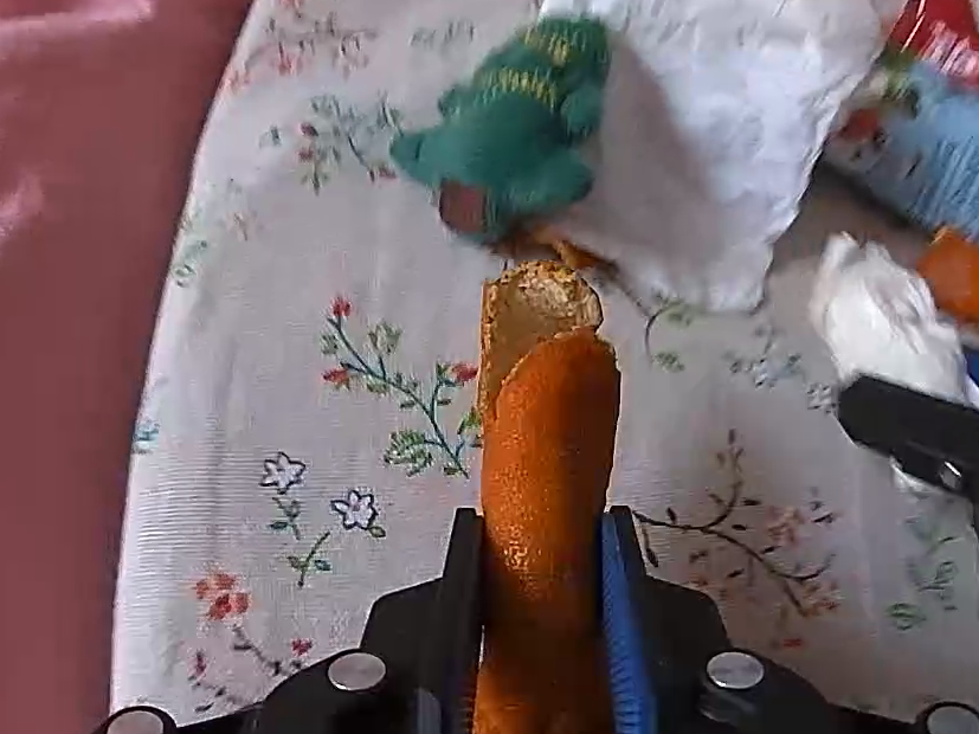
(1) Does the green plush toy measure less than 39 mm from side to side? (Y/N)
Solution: N
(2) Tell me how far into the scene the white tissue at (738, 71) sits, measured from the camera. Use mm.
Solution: roughly 180 mm
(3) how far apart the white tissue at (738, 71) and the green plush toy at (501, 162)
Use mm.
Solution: roughly 70 mm
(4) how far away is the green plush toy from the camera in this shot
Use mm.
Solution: roughly 169 mm
